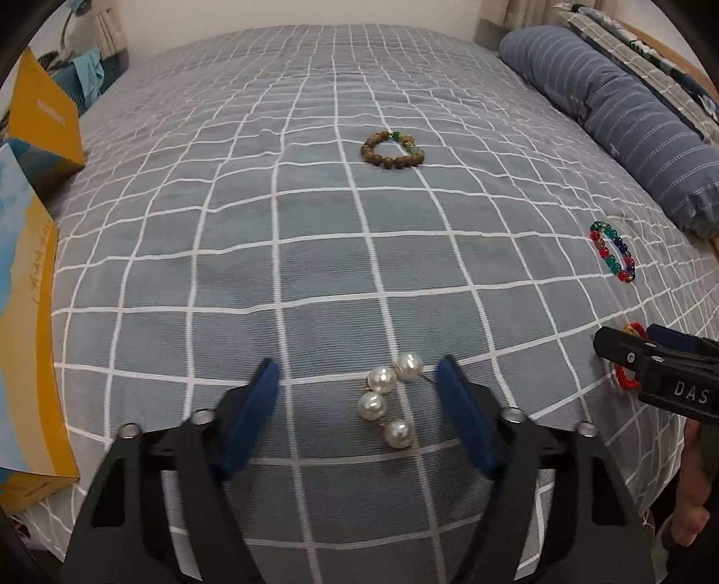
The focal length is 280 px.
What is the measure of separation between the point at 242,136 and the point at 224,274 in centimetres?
16.4

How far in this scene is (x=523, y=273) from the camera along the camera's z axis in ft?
0.487

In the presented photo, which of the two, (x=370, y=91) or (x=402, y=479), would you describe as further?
(x=370, y=91)

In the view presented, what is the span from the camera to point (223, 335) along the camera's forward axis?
0.117 meters

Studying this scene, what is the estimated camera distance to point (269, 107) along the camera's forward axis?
0.848ft

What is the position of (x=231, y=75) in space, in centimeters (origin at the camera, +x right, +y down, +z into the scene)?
(-26.0, -45.2, 38.8)

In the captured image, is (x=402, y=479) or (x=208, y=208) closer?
(x=402, y=479)

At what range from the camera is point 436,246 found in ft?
0.489

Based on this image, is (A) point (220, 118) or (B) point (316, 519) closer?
(B) point (316, 519)

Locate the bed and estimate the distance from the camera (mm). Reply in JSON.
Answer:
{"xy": [314, 224], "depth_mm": 149}

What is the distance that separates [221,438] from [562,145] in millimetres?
529

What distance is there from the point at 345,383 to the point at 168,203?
171 mm

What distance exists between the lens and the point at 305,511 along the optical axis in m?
0.080

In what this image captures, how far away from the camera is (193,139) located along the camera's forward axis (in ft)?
0.690

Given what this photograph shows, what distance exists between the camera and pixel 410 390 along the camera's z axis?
11.0cm

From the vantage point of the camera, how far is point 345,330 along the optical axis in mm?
122

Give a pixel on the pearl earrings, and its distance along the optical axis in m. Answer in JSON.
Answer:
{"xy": [371, 406], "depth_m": 0.101}

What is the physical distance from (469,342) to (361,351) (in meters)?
0.052

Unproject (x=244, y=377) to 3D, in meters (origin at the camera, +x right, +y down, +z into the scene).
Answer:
(-0.049, 0.035, 0.108)
